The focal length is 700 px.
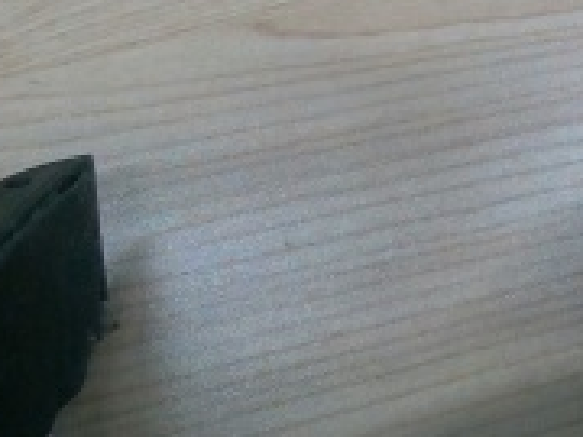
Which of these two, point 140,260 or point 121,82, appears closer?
point 140,260

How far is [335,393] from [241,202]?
0.031 metres

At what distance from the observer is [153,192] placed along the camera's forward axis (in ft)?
0.351

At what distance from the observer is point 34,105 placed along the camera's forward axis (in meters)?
0.115

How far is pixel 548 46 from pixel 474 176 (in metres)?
0.029

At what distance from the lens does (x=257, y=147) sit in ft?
0.359

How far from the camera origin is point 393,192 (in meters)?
0.106

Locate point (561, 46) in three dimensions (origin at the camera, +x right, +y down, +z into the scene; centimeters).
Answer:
(4.6, -2.9, 11.6)

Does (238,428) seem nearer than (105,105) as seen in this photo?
Yes

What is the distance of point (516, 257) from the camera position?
0.333ft

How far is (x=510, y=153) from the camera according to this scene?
10.8 centimetres

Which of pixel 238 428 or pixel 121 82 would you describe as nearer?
pixel 238 428

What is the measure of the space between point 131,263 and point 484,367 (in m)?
0.049

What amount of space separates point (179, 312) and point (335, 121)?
38 mm

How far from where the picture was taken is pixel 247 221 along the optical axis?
0.344 ft

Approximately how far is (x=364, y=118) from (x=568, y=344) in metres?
0.045

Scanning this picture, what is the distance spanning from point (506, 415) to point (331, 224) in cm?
3.5

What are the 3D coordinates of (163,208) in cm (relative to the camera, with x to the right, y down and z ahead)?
(-1.9, -0.2, 10.6)

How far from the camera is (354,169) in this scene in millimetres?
108

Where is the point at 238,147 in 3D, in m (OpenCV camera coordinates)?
(-0.008, -0.011, 0.110)

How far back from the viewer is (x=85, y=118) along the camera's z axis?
113 mm
